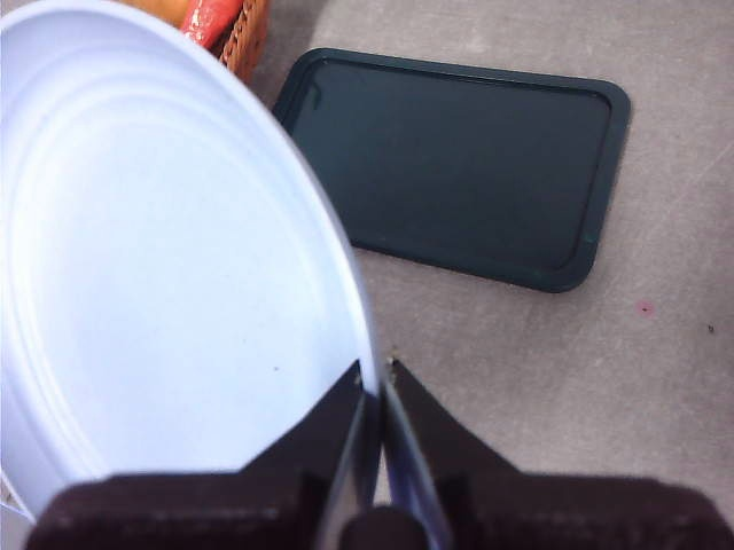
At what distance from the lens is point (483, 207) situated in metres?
0.361

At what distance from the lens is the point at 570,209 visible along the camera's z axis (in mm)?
347

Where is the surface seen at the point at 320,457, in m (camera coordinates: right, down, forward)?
(-0.009, 0.030, 0.084)

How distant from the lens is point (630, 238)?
1.098 ft

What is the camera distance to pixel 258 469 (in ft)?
0.260

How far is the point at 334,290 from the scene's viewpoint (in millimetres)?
139

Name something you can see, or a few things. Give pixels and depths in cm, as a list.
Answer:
- blue plate (149, 265): 17.5 cm

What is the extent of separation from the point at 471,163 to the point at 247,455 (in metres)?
0.271

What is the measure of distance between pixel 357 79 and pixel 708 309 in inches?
11.91

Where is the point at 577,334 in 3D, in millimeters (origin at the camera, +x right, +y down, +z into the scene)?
(125, 38, 322)

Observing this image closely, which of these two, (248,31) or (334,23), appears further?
(334,23)

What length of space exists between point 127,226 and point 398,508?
143mm

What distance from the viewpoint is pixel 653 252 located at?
0.329m

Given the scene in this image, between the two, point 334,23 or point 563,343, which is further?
point 334,23

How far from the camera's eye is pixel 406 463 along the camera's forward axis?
0.096 meters

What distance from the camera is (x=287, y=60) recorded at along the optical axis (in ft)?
1.481

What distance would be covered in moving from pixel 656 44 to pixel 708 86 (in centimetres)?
5.0

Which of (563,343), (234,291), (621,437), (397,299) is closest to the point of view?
(234,291)
